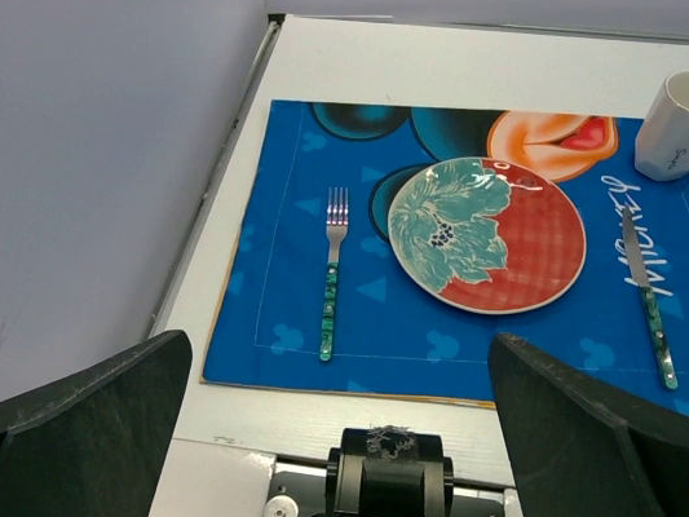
Q1. From the camera's view, is the claim 'the fork at pixel (339, 195) is not right of the knife at pixel (628, 230)' mistaken?
A1. no

Q2. Using column numbers that increase to the right, is the column of the knife at pixel (628, 230) the bigger number compared with the fork at pixel (339, 195)?
A2. yes

